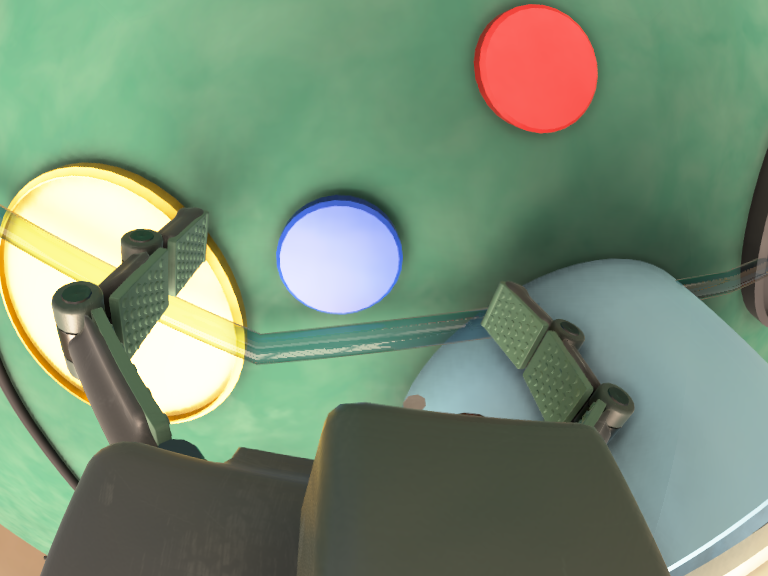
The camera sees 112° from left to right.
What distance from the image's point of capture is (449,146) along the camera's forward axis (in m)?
0.167

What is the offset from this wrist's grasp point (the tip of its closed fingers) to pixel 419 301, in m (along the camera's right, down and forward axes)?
(0.030, 0.016, 0.036)

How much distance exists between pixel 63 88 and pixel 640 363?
293 mm

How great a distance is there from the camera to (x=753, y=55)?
0.138 meters

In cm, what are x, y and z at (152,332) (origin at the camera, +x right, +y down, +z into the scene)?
(-13.5, 2.6, 19.9)

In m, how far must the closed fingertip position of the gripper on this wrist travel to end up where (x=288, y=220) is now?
0.041

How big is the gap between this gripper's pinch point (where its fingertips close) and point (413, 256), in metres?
0.035

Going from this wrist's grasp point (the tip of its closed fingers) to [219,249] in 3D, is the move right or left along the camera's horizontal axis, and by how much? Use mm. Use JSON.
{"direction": "left", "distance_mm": 71}

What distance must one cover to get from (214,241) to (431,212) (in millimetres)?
107

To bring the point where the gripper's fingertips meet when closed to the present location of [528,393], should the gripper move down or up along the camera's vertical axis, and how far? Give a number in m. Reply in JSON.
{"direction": "down", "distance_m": 0.054}

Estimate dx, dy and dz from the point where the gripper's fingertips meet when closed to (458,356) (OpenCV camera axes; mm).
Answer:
(51, 46, 35)

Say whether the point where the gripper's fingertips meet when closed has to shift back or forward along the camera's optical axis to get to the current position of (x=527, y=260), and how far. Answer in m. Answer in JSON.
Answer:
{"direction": "forward", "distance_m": 0.029}

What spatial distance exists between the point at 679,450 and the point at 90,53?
0.292 metres

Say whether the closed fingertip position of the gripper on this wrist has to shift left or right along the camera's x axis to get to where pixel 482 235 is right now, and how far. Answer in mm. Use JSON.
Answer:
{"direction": "right", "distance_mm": 60}

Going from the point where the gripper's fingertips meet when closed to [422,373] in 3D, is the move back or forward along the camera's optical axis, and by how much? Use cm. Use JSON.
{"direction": "forward", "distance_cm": 5.9}

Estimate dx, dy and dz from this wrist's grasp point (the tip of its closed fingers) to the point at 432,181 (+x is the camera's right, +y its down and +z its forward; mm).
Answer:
(33, -40, 3)

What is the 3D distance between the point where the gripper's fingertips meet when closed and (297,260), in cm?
3.0

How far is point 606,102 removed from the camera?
159 mm

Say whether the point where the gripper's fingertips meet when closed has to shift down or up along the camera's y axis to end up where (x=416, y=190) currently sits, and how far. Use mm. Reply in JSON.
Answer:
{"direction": "up", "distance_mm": 36}

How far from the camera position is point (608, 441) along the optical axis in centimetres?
11.3
